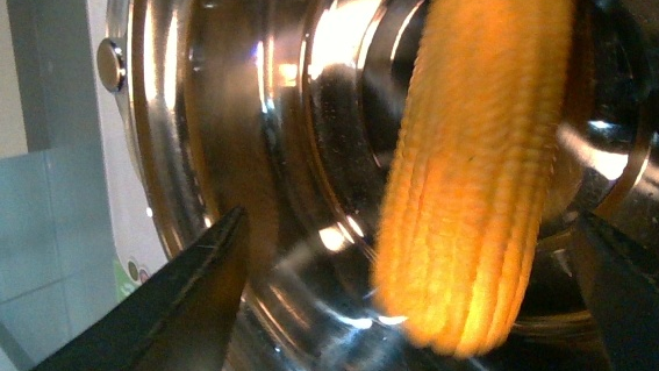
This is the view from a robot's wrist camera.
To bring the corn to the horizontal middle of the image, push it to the left.
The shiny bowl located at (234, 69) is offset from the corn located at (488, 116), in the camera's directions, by 0.10 metres left, 0.02 metres up and 0.08 metres forward.
